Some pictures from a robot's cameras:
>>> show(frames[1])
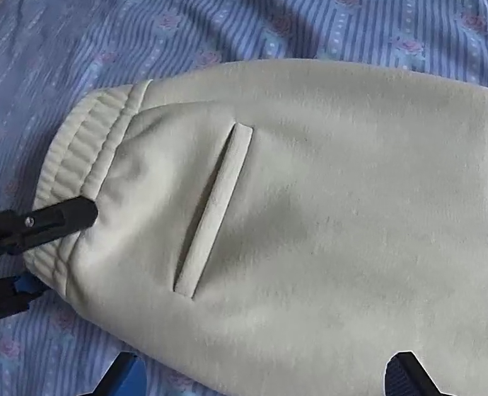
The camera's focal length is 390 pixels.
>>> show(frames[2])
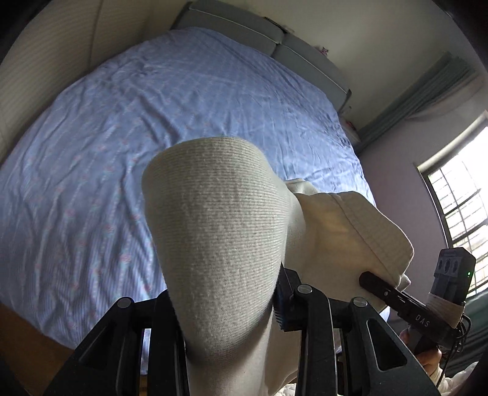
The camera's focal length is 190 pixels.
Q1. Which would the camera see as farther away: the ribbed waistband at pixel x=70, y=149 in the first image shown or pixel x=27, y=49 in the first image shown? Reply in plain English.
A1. That's pixel x=27, y=49 in the first image shown.

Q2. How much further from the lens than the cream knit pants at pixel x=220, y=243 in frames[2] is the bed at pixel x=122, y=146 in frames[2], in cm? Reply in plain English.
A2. 31.6 centimetres farther.

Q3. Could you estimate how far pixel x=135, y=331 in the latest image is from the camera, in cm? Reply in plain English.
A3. About 5.5 centimetres.

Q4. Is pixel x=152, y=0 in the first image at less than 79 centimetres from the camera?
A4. yes

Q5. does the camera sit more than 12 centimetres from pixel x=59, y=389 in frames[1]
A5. yes

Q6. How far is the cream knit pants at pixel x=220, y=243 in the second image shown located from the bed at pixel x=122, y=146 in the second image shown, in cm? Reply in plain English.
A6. 45.8 centimetres or so.

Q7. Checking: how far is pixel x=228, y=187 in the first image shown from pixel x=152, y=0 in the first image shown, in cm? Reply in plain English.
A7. Close to 23.7 centimetres.

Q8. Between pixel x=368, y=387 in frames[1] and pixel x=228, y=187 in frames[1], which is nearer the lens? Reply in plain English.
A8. Pixel x=368, y=387 in frames[1] is closer.

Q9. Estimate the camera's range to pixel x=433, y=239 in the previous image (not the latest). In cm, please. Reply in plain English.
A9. About 19.5 centimetres.

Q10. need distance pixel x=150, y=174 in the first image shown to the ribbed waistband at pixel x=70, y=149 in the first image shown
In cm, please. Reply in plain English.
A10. I'd say 5.9 centimetres.

